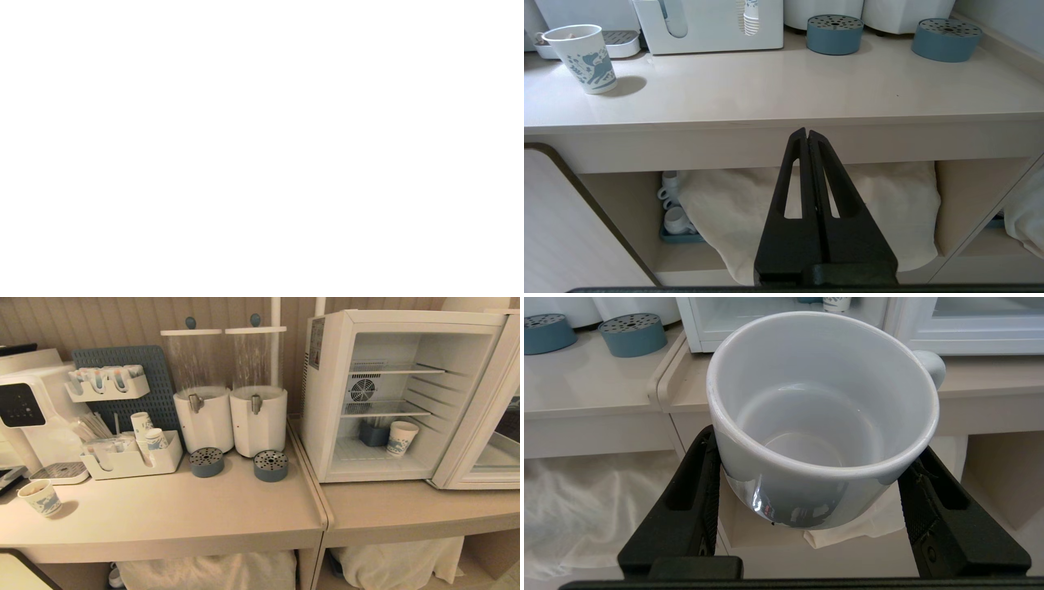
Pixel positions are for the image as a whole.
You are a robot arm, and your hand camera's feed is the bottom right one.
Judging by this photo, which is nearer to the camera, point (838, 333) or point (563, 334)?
point (838, 333)

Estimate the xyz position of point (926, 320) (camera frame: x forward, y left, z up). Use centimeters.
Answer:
(40.5, -22.2, 19.1)

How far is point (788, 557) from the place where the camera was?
0.756 m

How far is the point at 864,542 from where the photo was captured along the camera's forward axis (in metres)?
0.732

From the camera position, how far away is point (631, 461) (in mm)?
679

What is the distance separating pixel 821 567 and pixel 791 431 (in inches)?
29.25

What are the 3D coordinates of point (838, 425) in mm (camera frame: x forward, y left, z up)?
(135, -28, 9)

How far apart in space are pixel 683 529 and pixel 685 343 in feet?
1.631

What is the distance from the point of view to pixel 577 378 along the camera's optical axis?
46.7 cm

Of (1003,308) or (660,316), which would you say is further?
(660,316)

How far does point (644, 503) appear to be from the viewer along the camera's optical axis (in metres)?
0.689

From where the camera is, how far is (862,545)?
2.413 ft

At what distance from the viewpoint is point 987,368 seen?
428 mm

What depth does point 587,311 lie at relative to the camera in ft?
2.069

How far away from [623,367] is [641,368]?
3.8cm

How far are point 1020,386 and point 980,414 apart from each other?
0.061 m

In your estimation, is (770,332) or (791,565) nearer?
(770,332)

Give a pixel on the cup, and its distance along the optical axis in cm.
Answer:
(822, 431), 13.9 cm
